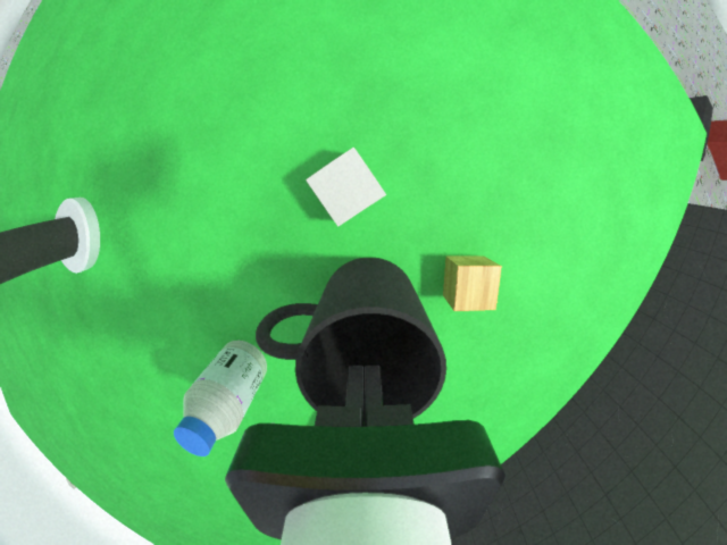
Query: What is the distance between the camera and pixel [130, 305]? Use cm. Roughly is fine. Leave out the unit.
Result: 26
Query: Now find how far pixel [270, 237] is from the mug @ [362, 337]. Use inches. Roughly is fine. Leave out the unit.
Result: 5
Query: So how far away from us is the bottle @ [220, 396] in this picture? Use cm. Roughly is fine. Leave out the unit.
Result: 19
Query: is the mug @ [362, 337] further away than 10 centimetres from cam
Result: yes
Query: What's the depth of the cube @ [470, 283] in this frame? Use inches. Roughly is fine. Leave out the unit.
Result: 8
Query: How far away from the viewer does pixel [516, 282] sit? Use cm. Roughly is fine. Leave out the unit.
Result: 24
